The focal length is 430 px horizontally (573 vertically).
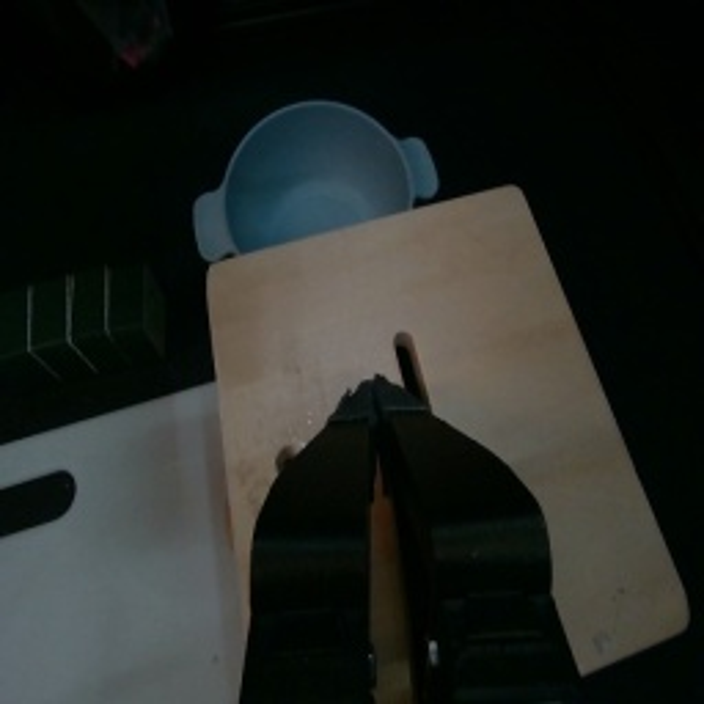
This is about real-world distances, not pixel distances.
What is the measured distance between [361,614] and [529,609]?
28 millimetres

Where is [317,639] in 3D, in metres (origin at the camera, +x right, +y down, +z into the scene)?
(-0.005, 0.035, 0.069)

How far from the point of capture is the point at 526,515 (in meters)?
0.074

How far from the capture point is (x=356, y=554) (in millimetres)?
71

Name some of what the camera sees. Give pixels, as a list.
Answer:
- bowl [314, 185]

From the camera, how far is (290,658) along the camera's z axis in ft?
0.220

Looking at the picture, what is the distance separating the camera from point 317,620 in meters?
0.071

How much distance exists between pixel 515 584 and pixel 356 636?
2.7cm

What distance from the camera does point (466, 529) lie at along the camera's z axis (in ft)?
0.237

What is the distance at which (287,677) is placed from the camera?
0.065 metres

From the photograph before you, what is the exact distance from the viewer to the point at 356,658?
0.219ft

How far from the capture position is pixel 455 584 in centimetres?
7.1

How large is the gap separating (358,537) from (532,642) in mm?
30

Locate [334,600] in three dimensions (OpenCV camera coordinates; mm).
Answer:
(-3, 31, 71)
